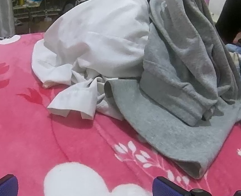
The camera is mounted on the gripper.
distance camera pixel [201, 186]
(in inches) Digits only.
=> 11.2
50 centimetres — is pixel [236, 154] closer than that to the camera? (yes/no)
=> Yes
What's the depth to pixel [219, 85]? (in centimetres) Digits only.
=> 40.7
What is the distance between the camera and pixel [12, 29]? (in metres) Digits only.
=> 1.515
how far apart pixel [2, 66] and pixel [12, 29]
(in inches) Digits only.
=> 47.2
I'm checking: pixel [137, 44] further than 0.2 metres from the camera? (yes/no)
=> Yes
